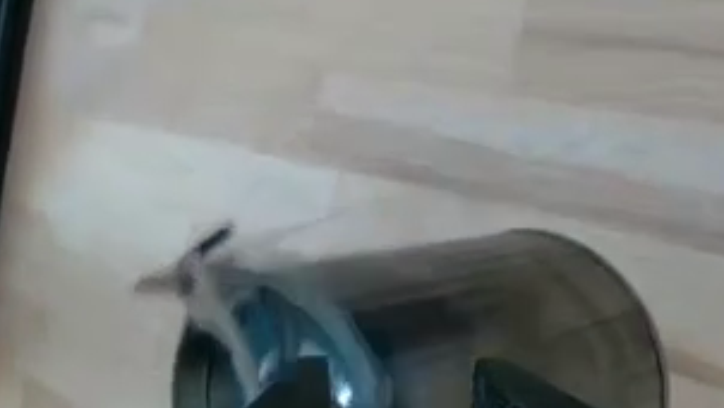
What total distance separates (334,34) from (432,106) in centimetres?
7.2

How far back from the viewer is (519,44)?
0.337 meters

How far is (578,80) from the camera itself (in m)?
0.321

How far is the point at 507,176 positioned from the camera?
1.101 feet

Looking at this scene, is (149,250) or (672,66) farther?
(149,250)

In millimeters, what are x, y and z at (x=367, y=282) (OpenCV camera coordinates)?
(1, 15, 148)

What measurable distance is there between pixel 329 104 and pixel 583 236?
14.6 centimetres

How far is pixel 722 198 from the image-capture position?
28.6 cm

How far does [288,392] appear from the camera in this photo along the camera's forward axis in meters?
0.092

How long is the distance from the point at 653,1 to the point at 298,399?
267mm

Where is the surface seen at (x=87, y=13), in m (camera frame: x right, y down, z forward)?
(-0.185, -0.128, 0.520)

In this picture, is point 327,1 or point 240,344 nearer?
point 240,344

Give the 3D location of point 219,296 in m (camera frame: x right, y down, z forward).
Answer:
(-0.030, 0.019, 0.158)

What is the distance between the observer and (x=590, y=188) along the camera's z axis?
31.4 centimetres

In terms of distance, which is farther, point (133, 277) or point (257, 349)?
point (133, 277)

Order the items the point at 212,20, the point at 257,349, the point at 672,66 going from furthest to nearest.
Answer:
1. the point at 212,20
2. the point at 672,66
3. the point at 257,349

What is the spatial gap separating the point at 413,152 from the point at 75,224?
262 millimetres

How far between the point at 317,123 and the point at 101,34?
199mm

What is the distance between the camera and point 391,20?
37.7 centimetres

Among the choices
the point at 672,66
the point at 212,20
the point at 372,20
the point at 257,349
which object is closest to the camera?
the point at 257,349

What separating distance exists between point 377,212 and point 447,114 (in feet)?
0.186

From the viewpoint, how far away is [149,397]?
0.454m

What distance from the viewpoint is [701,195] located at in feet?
0.952
